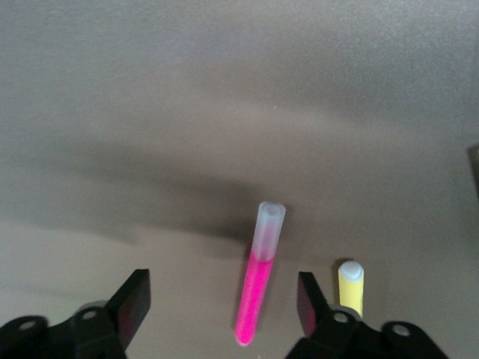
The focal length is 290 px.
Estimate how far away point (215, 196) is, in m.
0.170
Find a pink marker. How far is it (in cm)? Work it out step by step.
Position in the image: (256, 289)
Edges: (246, 271), (268, 276)
Span in pixels = sqrt((268 - 246)^2 + (276 - 271)^2) = 23 px
Real span: about 1.5 cm
Distance = focal length * real span / span in pixels = 290 * 1.5 / 23 = 18.9 cm
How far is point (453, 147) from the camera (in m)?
0.145
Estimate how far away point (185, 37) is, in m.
0.127
